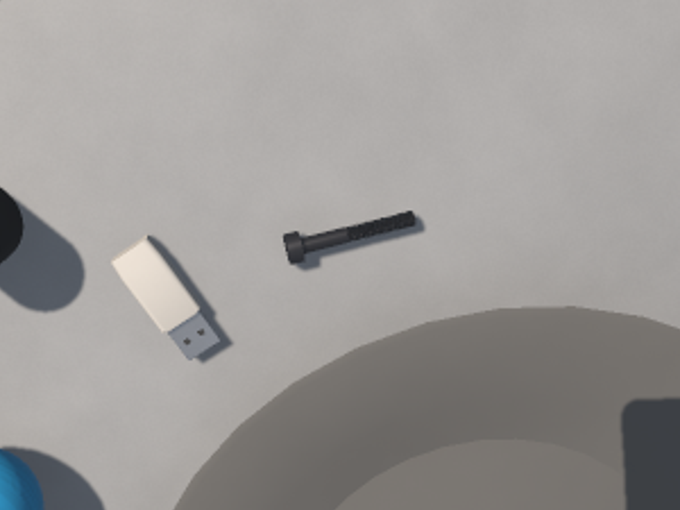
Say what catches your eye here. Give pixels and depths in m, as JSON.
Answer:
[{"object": "plug", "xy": [166, 295], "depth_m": 0.202}, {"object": "bolt", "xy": [343, 234], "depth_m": 0.208}]

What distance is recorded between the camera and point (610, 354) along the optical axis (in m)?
0.222

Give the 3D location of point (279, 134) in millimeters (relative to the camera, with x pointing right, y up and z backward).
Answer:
(-18, 35, -204)

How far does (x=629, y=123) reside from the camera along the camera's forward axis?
0.726 ft

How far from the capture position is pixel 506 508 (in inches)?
9.66

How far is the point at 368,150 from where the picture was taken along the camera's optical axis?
0.210 meters

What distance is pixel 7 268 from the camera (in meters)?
0.200

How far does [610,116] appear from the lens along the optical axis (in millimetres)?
220

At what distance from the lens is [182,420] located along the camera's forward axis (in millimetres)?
222

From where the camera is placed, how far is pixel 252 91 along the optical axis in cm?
20.0
